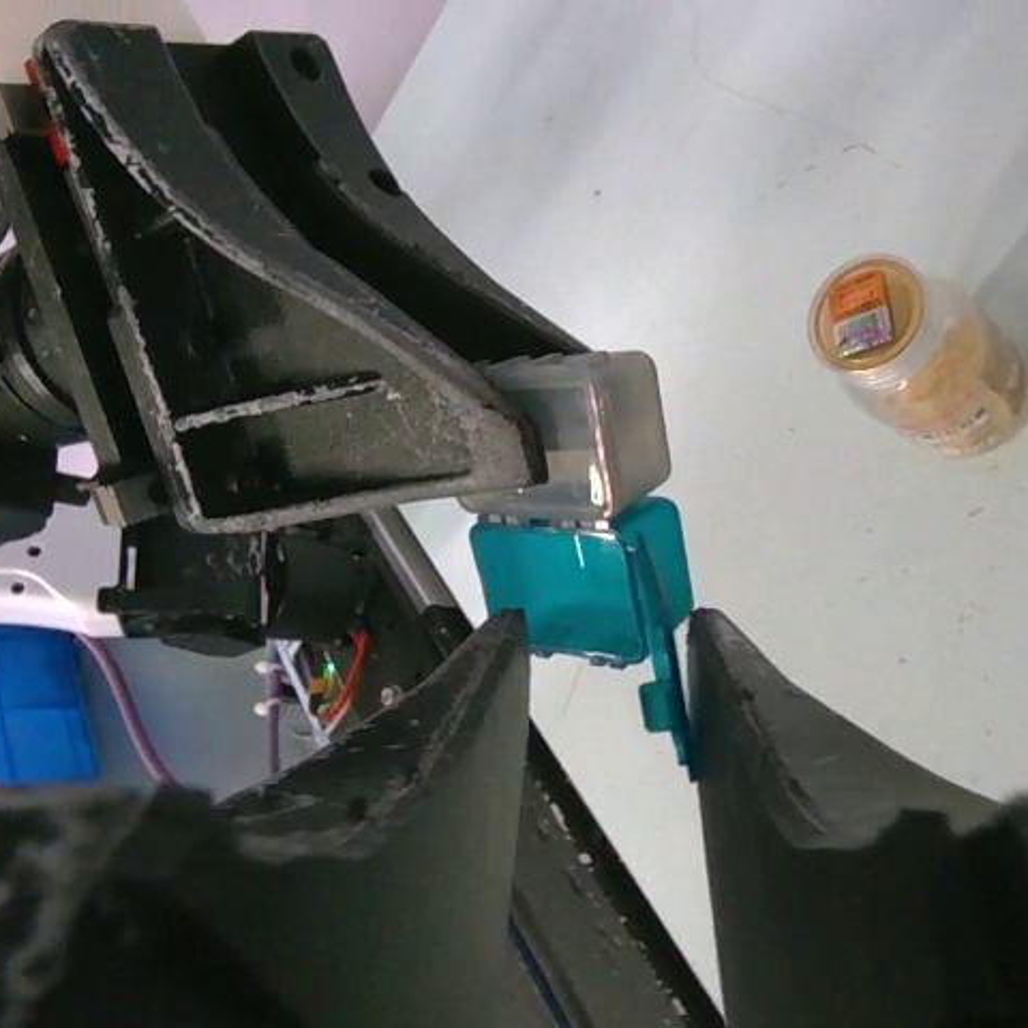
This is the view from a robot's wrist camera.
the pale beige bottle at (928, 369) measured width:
5 cm
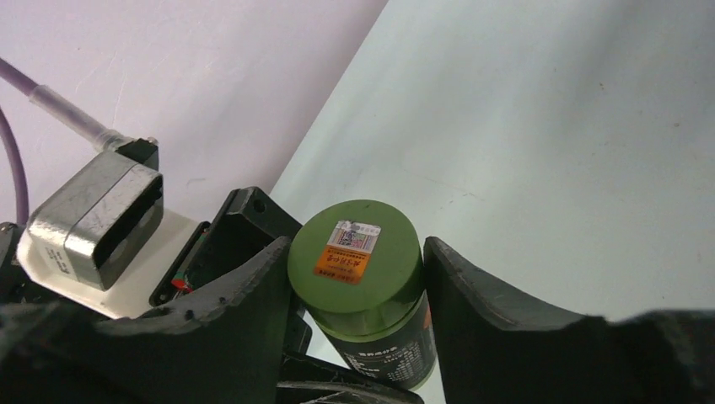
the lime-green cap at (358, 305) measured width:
5 cm
